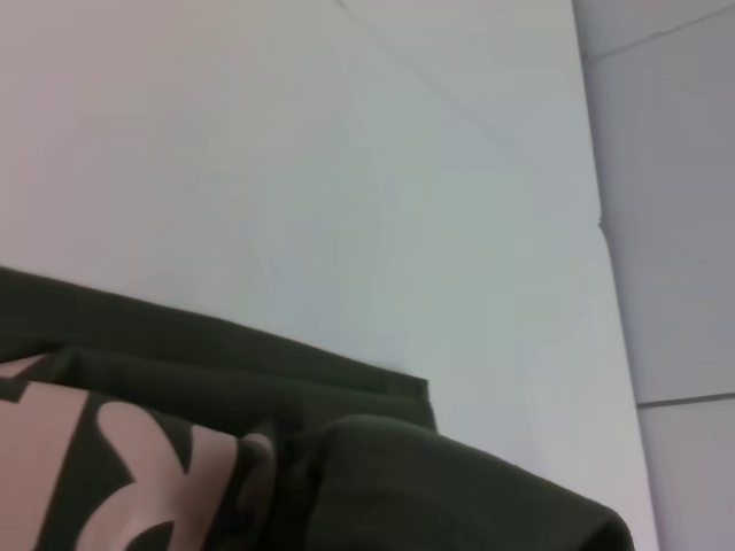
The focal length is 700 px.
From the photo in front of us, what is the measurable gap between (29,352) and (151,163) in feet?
0.268

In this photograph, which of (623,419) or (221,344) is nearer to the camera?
(221,344)

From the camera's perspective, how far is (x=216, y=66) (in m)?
0.278

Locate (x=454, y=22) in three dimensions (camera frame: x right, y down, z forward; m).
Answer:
(0.066, -0.181, 0.493)

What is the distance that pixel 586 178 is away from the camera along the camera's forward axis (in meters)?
0.701

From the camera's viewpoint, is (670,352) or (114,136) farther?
(670,352)

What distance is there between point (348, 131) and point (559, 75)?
1.391 feet

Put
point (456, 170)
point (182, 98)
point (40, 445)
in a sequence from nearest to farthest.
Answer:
point (40, 445), point (182, 98), point (456, 170)

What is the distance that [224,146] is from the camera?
272 mm

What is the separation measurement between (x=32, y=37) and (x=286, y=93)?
12.1 cm

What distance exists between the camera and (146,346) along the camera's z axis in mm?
215

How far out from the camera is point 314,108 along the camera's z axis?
32.8cm

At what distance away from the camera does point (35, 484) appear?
0.488 ft

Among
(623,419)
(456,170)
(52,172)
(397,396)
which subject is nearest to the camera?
(52,172)

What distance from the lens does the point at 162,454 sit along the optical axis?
0.172 m

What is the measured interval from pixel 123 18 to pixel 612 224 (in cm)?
59.1

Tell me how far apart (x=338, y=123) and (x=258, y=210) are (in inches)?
3.33

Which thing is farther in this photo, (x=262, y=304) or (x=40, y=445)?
(x=262, y=304)

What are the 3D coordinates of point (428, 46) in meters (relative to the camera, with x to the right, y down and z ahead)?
(0.044, -0.150, 0.451)

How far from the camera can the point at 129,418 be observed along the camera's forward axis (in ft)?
0.549

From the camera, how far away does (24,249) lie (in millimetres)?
195

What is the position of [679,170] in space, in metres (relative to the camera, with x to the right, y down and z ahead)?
(0.316, -0.108, 0.697)

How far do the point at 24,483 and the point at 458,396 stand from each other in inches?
10.49
